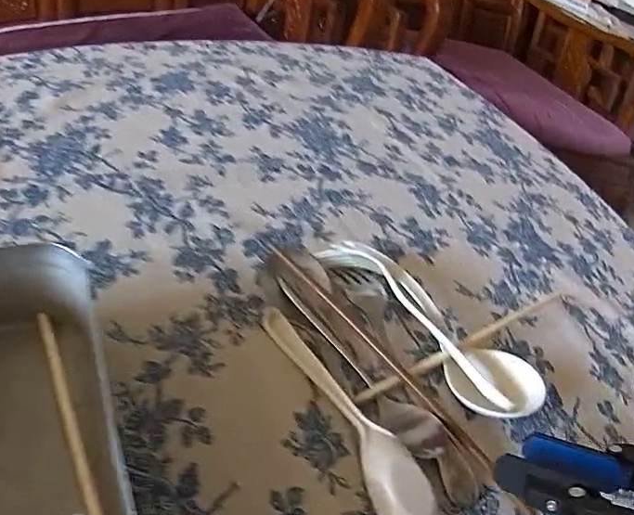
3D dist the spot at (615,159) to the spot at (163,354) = 125.9 cm
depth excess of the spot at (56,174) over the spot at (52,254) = 14.6 cm
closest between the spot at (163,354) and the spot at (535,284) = the spot at (163,354)
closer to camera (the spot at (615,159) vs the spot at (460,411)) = the spot at (460,411)
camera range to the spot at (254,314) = 32.6 cm
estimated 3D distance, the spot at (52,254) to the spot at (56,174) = 17.4 cm
